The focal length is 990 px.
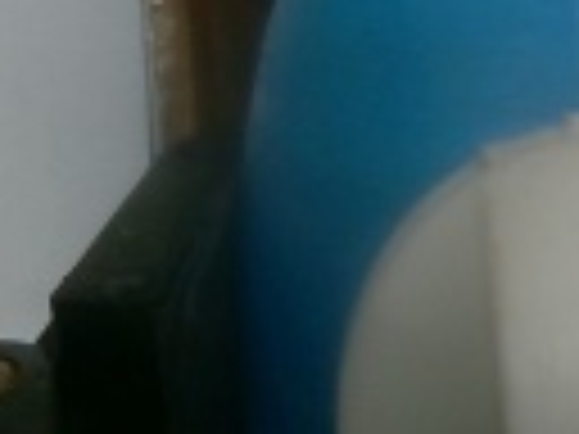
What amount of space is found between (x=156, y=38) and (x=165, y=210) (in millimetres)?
69

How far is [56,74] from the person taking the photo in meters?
0.33

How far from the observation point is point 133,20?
0.32 meters

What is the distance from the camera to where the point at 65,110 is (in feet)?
1.07

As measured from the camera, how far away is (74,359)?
7.3 centimetres

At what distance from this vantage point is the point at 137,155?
32.3cm

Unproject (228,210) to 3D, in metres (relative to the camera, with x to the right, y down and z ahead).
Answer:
(-0.005, -0.001, 0.086)

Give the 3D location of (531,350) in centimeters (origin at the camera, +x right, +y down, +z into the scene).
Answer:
(1.3, 0.7, 5.1)

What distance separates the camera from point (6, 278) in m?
0.34

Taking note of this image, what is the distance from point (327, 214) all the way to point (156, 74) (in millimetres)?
79

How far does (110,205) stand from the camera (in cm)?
32.7

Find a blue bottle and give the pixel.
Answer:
[526,79]

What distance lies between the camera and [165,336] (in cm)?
7.1
